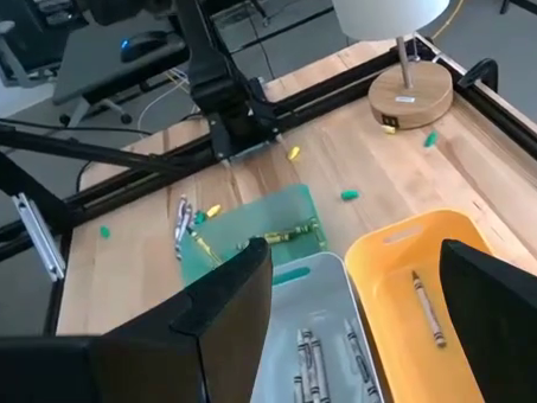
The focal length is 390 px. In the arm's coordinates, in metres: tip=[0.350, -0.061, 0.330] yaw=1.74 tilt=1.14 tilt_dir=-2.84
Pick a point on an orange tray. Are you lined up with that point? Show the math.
Orange tray: pixel (428, 371)
Going straight down, the gripper lands: below the picture
Error right in the picture ≈ 0.002 m
Error up in the picture ≈ 0.075 m
Picture right, in the arm's axes = (cos(yaw), sin(yaw)) = (cos(1.74), sin(1.74)) = (-0.168, 0.986)
Picture up, in the arm's axes = (-sin(yaw), cos(yaw)) = (-0.986, -0.168)
Move = error right × picture right + error up × picture up = 0.002 × (-0.168, 0.986) + 0.075 × (-0.986, -0.168) = (-0.074, -0.011) m
New position = tip + move = (0.350, -0.061) + (-0.074, -0.011) = (0.276, -0.072) m
Distance to move = √((-0.074)² + (-0.011)²) = 0.075 m
Lined up (within 0.02 m)? 0.075 ≥ 0.02, so no
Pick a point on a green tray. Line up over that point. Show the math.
Green tray: pixel (283, 211)
Going straight down, the gripper lands: below the picture
Error right in the picture ≈ -0.158 m
Error up in the picture ≈ 0.291 m
Picture right, in the arm's axes = (cos(yaw), sin(yaw)) = (cos(1.74), sin(1.74)) = (-0.168, 0.986)
Picture up, in the arm's axes = (-sin(yaw), cos(yaw)) = (-0.986, -0.168)
Move = error right × picture right + error up × picture up = -0.158 × (-0.168, 0.986) + 0.291 × (-0.986, -0.168) = (-0.260, -0.205) m
New position = tip + move = (0.350, -0.061) + (-0.260, -0.205) = (0.090, -0.266) m
Distance to move = √((-0.260)² + (-0.205)²) = 0.331 m
Lined up before moving (within 0.02 m)? 0.331 ≥ 0.02, so no
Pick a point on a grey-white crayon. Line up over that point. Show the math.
Grey-white crayon: pixel (439, 336)
Going straight down, the gripper lands: below the picture
Error right in the picture ≈ 0.020 m
Error up in the picture ≈ 0.108 m
Picture right, in the arm's axes = (cos(yaw), sin(yaw)) = (cos(1.74), sin(1.74)) = (-0.168, 0.986)
Picture up, in the arm's axes = (-sin(yaw), cos(yaw)) = (-0.986, -0.168)
Move = error right × picture right + error up × picture up = 0.020 × (-0.168, 0.986) + 0.108 × (-0.986, -0.168) = (-0.110, 0.002) m
New position = tip + move = (0.350, -0.061) + (-0.110, 0.002) = (0.240, -0.059) m
Distance to move = √((-0.110)² + 0.002²) = 0.110 m
Lined up before moving (within 0.02 m)? 0.110 ≥ 0.02, so no
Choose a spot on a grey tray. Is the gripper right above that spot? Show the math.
Grey tray: pixel (312, 294)
Going straight down, the gripper lands: below the picture
Error right in the picture ≈ -0.119 m
Error up in the picture ≈ 0.168 m
Picture right, in the arm's axes = (cos(yaw), sin(yaw)) = (cos(1.74), sin(1.74)) = (-0.168, 0.986)
Picture up, in the arm's axes = (-sin(yaw), cos(yaw)) = (-0.986, -0.168)
Move = error right × picture right + error up × picture up = -0.119 × (-0.168, 0.986) + 0.168 × (-0.986, -0.168) = (-0.146, -0.146) m
New position = tip + move = (0.350, -0.061) + (-0.146, -0.146) = (0.204, -0.207) m
Distance to move = √((-0.146)² + (-0.146)²) = 0.206 m
Lined up (within 0.02 m)? 0.206 ≥ 0.02, so no
